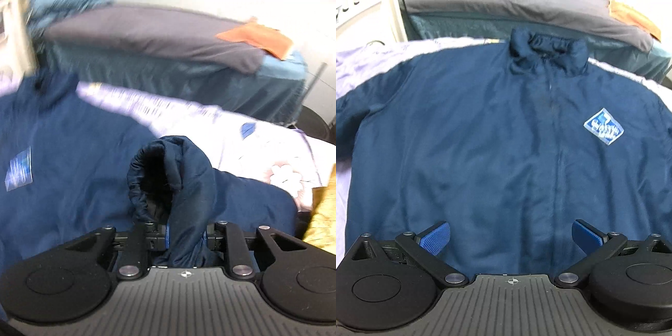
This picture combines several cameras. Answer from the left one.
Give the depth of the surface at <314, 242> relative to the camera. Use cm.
12.2 cm

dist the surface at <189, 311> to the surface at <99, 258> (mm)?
40 mm

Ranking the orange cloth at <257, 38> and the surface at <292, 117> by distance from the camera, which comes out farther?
the surface at <292, 117>

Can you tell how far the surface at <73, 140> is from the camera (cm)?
23.0 cm

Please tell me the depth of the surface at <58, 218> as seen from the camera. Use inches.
7.1 in

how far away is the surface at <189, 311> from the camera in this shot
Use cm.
4.0 cm

